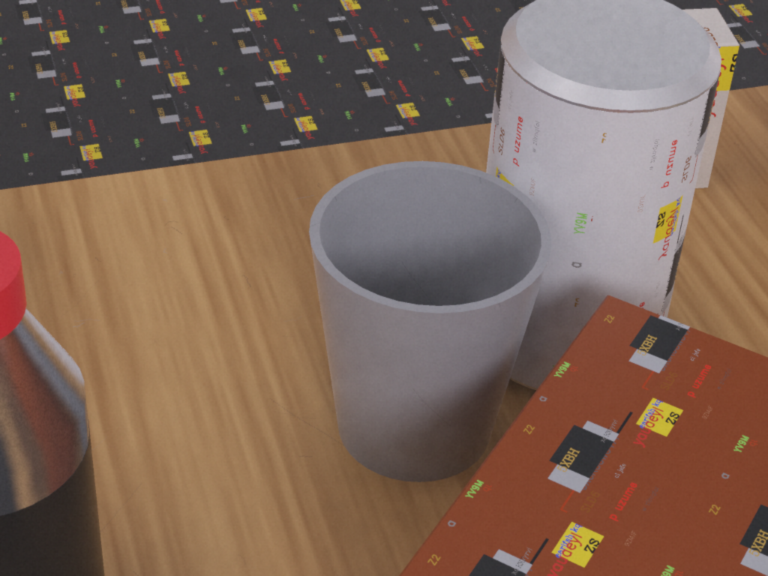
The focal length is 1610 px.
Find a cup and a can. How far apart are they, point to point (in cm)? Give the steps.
Cup: at (418, 356), depth: about 45.8 cm
Can: at (601, 153), depth: about 46.7 cm
Difference across the image: about 7.9 cm
Depth difference = 46.7 - 45.8 = 0.9 cm
Straight-line distance = sqrt(difference across the image^2 + depth difference^2) = sqrt(7.9^2 + 0.9^2) = 8.0 cm
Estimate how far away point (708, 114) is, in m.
0.479
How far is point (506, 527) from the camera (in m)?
0.402
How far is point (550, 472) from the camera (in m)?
0.417
